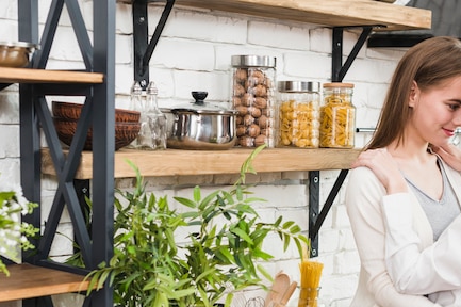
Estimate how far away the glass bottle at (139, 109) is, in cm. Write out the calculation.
Opposite edges: (136, 82), (136, 148)
Physical size ≈ 15.6 cm
Apparent size = 148 − 82 = 66 px
Focal length ≈ 910 px
Depth = focal length × physical size / apparent size = 910 × 15.6 / 66 = 215.1 cm
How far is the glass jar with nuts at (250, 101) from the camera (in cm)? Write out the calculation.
Opposite edges: (253, 55), (253, 147)
Physical size ≈ 24.1 cm
Apparent size = 147 − 55 = 92 px
Depth = focal length × physical size / apparent size = 910 × 24.1 / 92 = 238.4 cm
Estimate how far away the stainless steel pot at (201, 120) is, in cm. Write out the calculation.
Opposite edges: (167, 120), (236, 120)
Physical size ≈ 16.6 cm
Apparent size = 236 − 167 = 69 px
Depth = focal length × physical size / apparent size = 910 × 16.6 / 69 = 218.9 cm
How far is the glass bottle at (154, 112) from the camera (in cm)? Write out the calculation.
Opposite edges: (153, 83), (149, 148)
Physical size ≈ 15.4 cm
Apparent size = √((153 − 149)² + (148 − 83)²) = 65 px
Depth = focal length × physical size / apparent size = 910 × 15.4 / 65 = 215.6 cm
